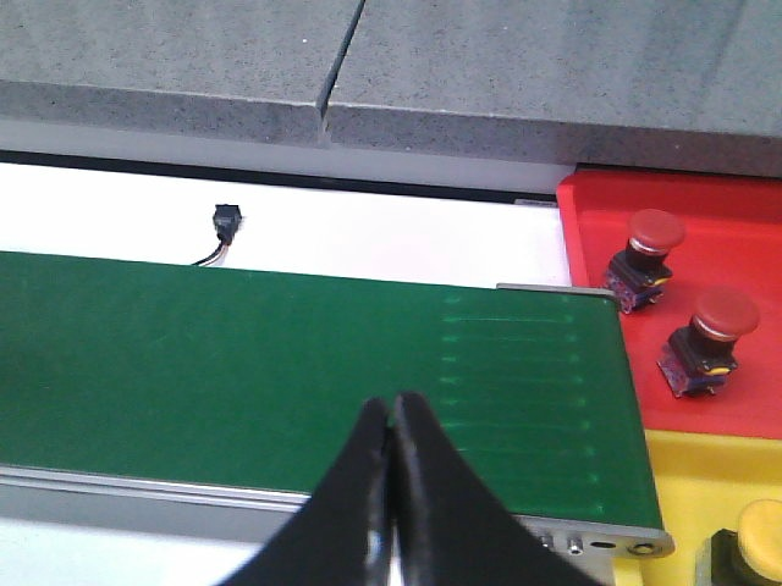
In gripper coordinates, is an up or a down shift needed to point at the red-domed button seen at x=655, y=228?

down

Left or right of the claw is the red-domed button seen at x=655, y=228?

right

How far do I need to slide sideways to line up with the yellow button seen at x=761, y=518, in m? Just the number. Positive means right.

0.171

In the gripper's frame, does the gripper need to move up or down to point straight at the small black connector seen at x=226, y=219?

down

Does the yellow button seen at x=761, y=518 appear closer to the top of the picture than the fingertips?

no

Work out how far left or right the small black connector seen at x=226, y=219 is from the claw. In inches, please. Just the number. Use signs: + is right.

-5.7

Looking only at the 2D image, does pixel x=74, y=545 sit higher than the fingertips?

no

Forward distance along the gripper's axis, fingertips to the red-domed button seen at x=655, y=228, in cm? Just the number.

30.8

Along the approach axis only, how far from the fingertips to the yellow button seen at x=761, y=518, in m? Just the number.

0.130

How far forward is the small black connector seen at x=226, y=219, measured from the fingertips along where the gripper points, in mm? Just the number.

406

